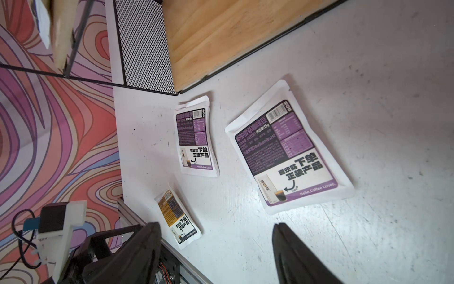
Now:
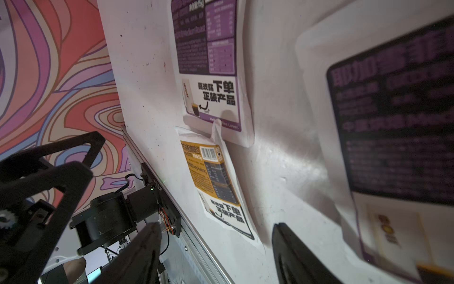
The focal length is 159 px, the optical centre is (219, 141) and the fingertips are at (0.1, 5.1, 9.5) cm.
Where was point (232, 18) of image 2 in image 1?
[204, 125]
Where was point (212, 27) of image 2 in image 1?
[196, 127]
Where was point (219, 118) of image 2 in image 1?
[201, 165]
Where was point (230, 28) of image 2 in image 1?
[203, 128]
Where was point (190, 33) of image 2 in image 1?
[186, 128]
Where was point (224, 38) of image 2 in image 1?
[201, 131]
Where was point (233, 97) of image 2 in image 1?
[207, 154]
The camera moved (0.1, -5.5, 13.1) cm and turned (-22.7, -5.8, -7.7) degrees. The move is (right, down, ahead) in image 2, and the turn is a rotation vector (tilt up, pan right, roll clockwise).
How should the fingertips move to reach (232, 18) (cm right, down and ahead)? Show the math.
Same point in image 1: (204, 125)
Lens distortion: small, but non-square pixels can throw off triangulation
Depth ~ 9.9 cm
Right of the camera ~ 0.8 cm
Down from the camera ~ -7.2 cm
From the fingertips = (right, down, depth) - fingertips = (0.8, -7.2, 9.9) - (0.1, 5.1, 9.5) = (0.7, -12.3, 0.4) cm
Between the fingers? no
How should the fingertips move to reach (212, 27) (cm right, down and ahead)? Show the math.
Same point in image 1: (196, 127)
Lens distortion: small, but non-square pixels can throw off triangulation
Depth ~ 11.1 cm
Right of the camera ~ -0.5 cm
Down from the camera ~ -7.5 cm
From the fingertips = (right, down, depth) - fingertips = (-0.5, -7.5, 11.1) - (0.1, 5.1, 9.5) = (-0.6, -12.6, 1.6) cm
Between the fingers? no
